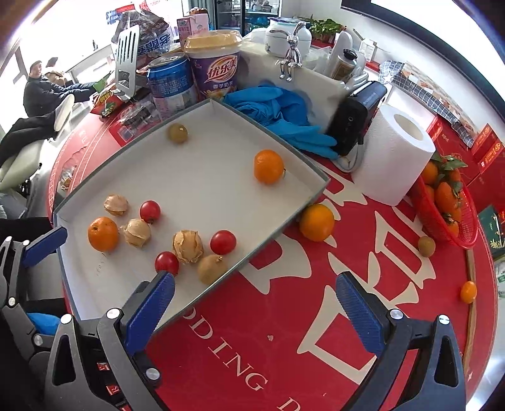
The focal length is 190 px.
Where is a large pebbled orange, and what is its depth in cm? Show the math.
Pixel: (316, 221)
Endpoints: (311, 240), (322, 204)
Size in the image = √((322 - 311)² + (240 - 204)²) = 38 px
True size ≈ 3.4 cm
Depth = focal length · true size / size in the image = 190 · 3.4 / 38 = 17.0 cm
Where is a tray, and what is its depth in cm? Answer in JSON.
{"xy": [202, 181], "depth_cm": 21.5}
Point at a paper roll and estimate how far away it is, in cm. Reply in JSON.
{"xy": [398, 149], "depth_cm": 14.5}
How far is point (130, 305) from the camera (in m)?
0.07
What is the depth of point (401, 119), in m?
0.15
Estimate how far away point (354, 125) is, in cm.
19.3
